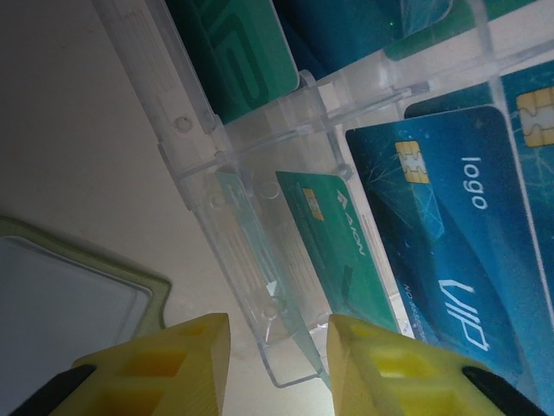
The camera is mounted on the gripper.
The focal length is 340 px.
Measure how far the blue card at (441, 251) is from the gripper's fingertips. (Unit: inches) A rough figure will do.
2

